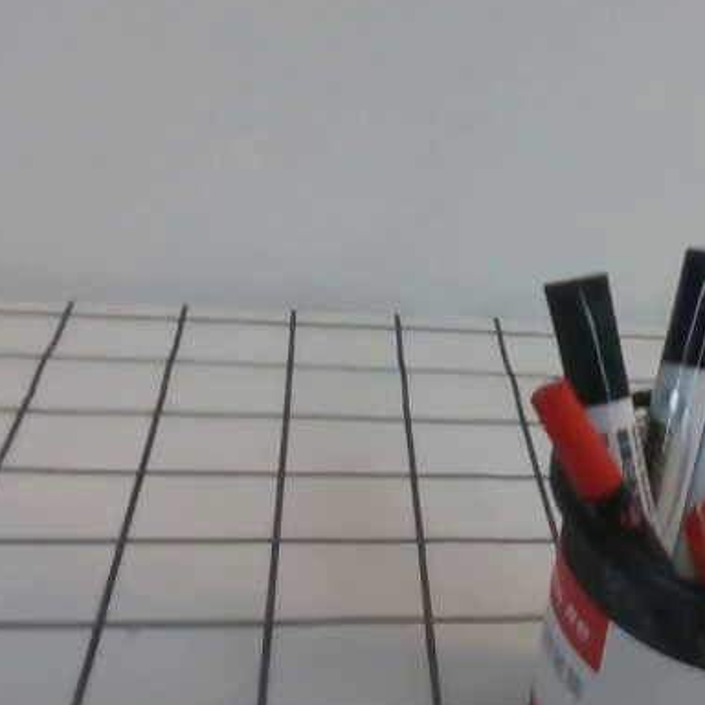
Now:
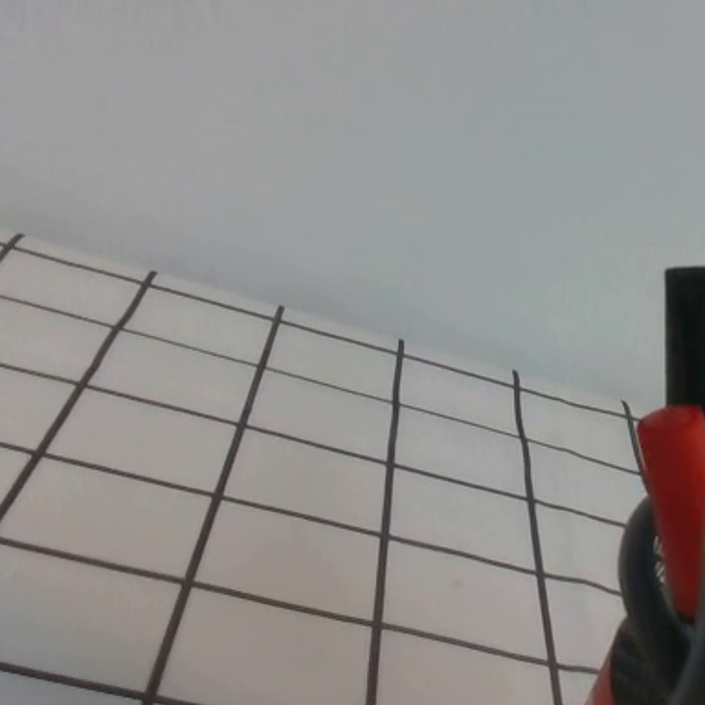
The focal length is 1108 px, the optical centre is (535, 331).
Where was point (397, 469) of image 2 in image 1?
[413, 422]
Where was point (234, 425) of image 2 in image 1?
[280, 417]
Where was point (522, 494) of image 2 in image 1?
[516, 420]
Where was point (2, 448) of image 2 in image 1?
[114, 475]
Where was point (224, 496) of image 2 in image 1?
[286, 473]
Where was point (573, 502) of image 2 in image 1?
hidden
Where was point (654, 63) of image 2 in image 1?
[550, 47]
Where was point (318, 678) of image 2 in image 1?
[386, 589]
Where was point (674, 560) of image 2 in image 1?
[575, 465]
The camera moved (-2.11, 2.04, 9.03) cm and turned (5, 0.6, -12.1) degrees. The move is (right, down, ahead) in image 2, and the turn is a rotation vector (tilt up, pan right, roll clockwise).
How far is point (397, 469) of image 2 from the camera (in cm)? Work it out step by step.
Same point in image 1: (413, 422)
Lens distortion: small
Without the rotation = (413, 422) rotated by (-5, -0.6, 12.1) degrees = (373, 490)
Shift in x = 373 - 397 = -24 px
Pixels from centre = 373 - 535 = -162 px
Depth = (focal length × move right - pixels from centre × move ahead) / shift = (1108 × (-2.11) - (-162) × 9.03) / (-24) = (-2337.88 - (-1462.86)) / (-24) = -875.02 / (-24) = 36.5 cm
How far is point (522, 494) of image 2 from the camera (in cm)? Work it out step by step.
Same point in image 1: (516, 420)
Lens distortion: small
Without the rotation = (516, 420) rotated by (-5, -0.6, 12.1) degrees = (476, 510)
Shift in x = 476 - 522 = -46 px
Pixels from centre = 476 - 535 = -59 px
Depth = (focal length × move right - pixels from centre × move ahead) / shift = (1108 × (-2.11) - (-59) × 9.03) / (-46) = (-2337.88 - (-532.77)) / (-46) = -1805.11 / (-46) = 39.2 cm
